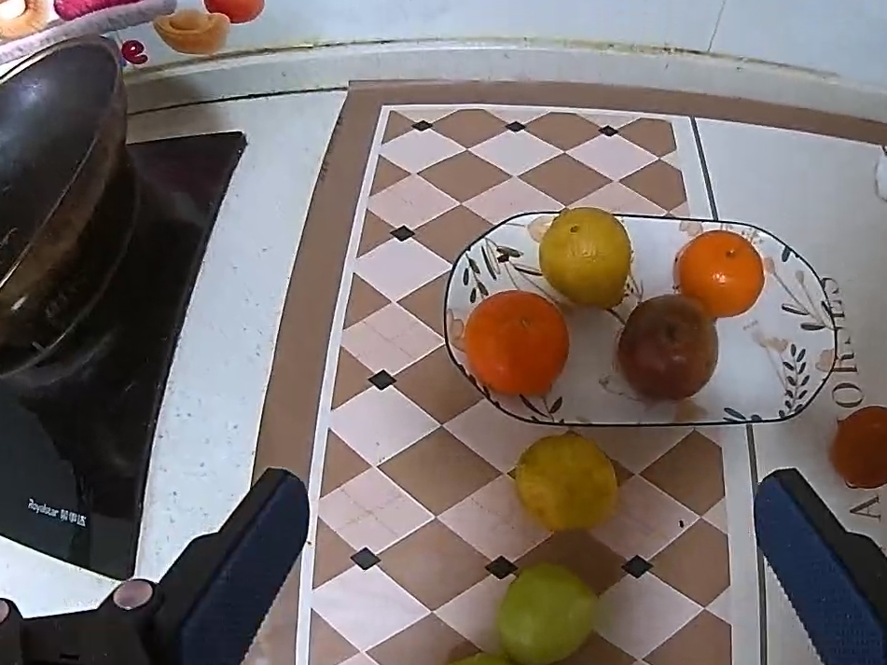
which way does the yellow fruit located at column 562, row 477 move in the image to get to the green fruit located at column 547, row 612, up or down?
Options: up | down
down
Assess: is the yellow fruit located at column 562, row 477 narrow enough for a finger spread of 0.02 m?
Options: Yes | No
No
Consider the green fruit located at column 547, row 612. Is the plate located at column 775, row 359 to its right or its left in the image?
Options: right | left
right
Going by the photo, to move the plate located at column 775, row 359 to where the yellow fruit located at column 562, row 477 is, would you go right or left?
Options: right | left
left
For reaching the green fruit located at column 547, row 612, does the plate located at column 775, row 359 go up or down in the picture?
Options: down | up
down
